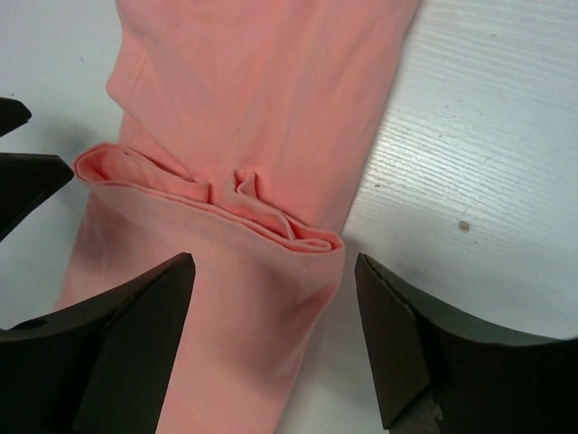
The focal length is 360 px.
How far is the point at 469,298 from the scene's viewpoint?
206 mm

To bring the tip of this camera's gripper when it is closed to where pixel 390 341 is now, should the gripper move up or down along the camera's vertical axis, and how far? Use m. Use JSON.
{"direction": "down", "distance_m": 0.017}

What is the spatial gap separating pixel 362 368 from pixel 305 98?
0.172 meters

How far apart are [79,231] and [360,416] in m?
0.255

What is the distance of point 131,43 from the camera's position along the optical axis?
251 mm

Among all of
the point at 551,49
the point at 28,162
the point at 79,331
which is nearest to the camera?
the point at 79,331

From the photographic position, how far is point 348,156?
0.669 ft

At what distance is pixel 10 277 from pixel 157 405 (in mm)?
321

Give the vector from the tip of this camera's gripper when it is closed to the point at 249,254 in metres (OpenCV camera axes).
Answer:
(-0.017, 0.002, 0.060)

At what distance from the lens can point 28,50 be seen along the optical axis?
0.313 m

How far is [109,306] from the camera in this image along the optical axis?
8.8 cm

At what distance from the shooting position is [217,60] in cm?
23.6

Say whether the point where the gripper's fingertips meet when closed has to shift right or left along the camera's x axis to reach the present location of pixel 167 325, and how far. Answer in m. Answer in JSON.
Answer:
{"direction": "left", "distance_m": 0.034}

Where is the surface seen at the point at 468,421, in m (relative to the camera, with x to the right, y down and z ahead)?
(0.032, 0.036, 0.063)

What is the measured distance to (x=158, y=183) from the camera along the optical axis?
237 mm

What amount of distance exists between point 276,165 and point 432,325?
5.92 inches

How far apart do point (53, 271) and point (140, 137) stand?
0.510ft

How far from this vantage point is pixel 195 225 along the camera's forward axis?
22.5 centimetres

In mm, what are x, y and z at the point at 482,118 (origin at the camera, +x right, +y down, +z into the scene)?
(110, -59, 199)

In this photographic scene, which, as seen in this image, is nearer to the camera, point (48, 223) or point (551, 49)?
point (551, 49)

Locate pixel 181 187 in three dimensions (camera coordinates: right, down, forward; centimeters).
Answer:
(-7.0, -2.3, 22.9)

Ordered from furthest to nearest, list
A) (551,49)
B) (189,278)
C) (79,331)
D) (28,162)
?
(551,49) → (28,162) → (189,278) → (79,331)

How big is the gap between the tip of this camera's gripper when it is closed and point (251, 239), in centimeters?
5.6

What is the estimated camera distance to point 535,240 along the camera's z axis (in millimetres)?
193

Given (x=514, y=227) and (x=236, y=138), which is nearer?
(x=514, y=227)

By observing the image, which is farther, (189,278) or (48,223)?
(48,223)

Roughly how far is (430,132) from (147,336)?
0.185 m
